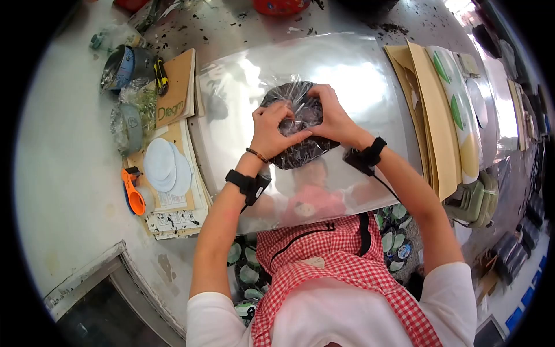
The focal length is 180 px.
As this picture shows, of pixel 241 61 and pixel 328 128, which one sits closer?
pixel 328 128

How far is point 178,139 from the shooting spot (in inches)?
15.78

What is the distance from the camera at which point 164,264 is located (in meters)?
0.500

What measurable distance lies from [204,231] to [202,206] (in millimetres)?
170

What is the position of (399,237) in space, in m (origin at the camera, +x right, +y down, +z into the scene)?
(0.823, 0.420, 1.039)

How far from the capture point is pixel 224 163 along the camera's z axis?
0.421 meters

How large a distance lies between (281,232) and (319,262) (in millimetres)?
221

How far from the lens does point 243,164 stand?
0.329m

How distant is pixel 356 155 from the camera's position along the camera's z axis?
336 millimetres

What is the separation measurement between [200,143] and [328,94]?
1.068 ft

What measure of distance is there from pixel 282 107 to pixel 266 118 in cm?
4.0

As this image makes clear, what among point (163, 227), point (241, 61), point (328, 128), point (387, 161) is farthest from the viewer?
point (163, 227)

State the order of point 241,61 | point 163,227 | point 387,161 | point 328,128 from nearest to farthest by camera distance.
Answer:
point 387,161 → point 328,128 → point 241,61 → point 163,227

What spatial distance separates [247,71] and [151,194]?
46.2cm

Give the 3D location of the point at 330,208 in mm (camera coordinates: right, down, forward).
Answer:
(133, 86, 510)

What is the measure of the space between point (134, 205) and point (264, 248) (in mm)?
457

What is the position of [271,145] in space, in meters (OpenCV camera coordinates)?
(-0.026, -0.063, 0.332)

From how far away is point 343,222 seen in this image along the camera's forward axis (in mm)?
438

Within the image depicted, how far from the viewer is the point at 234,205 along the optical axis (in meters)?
0.307

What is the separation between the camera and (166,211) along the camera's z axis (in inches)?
17.86

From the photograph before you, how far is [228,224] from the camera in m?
0.296

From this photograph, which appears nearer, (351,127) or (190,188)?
(351,127)
